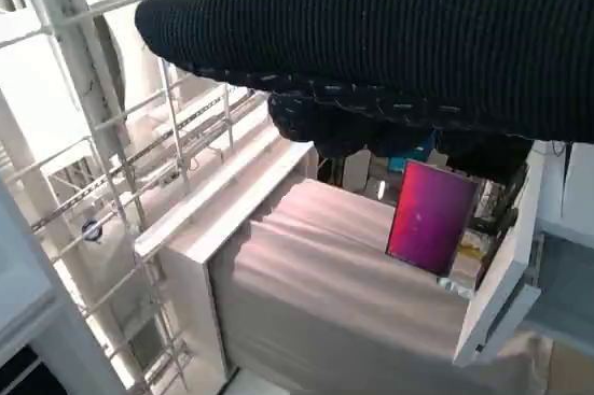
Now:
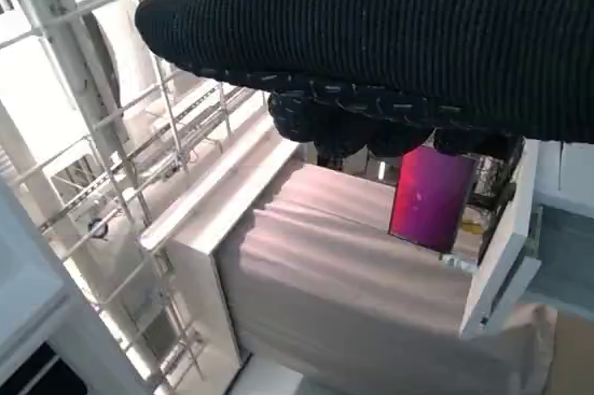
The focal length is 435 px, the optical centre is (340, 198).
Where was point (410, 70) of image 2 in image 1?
on the gripper
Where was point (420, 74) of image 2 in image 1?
on the gripper
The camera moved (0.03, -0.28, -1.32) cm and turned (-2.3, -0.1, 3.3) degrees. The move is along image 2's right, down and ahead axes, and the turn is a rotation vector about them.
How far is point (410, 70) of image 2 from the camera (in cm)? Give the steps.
In image 1: it moves with the camera, so can't triangulate
Depth by eye ~ 6.8 cm
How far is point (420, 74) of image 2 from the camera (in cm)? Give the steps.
In image 1: it moves with the camera, so can't triangulate
Depth by eye ~ 6.7 cm
